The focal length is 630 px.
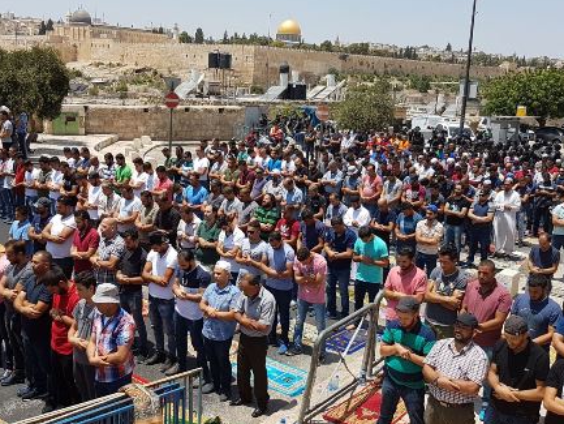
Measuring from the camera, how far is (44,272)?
608 cm

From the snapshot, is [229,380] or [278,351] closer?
[229,380]

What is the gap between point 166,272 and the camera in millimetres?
6923

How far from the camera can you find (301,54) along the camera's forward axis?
250 feet

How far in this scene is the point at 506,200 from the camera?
11703mm

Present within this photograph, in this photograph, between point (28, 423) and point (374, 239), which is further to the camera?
point (374, 239)

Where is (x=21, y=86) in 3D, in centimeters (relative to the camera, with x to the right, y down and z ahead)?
(-876, -421, 2138)

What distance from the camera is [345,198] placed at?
12989 mm

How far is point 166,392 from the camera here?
4976mm

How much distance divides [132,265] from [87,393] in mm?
1745

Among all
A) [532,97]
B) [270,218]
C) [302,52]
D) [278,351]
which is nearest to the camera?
[278,351]

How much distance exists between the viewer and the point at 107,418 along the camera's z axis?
15.1ft

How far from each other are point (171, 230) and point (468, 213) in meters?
5.00

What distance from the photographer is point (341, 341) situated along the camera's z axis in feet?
24.8

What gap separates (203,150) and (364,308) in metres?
8.70

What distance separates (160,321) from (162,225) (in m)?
2.77

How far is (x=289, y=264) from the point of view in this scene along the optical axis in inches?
298

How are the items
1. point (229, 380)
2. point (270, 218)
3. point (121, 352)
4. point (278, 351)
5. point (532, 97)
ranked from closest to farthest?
point (121, 352)
point (229, 380)
point (278, 351)
point (270, 218)
point (532, 97)

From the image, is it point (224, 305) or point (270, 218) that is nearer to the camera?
point (224, 305)

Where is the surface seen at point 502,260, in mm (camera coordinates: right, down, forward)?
(4161, 910, 11981)

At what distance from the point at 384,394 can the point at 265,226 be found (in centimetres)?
452

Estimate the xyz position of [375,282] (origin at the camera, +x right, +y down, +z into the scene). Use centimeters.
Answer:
(120, 90, 813)

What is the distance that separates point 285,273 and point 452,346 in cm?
298
